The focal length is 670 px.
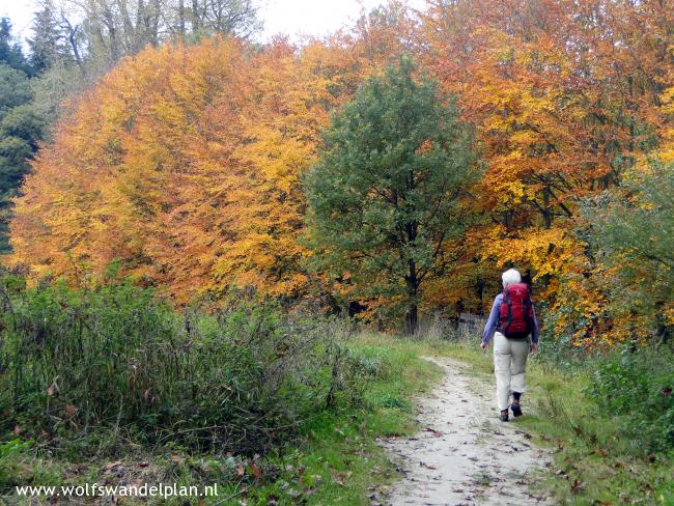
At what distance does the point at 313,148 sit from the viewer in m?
27.2

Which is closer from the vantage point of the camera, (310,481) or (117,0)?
(310,481)

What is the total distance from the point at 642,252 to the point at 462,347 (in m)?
7.72

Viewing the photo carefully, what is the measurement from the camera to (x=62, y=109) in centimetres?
4525

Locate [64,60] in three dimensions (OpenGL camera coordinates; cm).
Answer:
(-2121, 1499, -5194)

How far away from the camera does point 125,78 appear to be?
37.3 meters

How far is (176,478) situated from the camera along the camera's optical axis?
18.3 ft

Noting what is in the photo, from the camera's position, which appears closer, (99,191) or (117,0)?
(99,191)

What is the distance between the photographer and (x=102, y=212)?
31719 mm

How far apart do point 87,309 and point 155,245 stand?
2317 centimetres

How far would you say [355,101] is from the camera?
24375 millimetres

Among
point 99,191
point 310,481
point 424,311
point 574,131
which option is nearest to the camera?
point 310,481

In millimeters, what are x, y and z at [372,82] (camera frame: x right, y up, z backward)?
(1297, 6182, -24156)

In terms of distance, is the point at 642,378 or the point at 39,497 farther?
the point at 642,378

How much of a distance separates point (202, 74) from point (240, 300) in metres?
28.2

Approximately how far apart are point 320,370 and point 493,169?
17101 mm

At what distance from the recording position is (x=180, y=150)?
3209 cm

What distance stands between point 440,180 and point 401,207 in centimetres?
167

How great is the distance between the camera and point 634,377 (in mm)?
8398

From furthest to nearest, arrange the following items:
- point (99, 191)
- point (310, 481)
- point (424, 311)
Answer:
point (99, 191) > point (424, 311) > point (310, 481)

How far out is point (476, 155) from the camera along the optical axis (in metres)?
24.2

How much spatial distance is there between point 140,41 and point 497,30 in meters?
28.5

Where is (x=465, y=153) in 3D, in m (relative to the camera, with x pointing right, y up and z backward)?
(4.54, 3.51, -23.61)
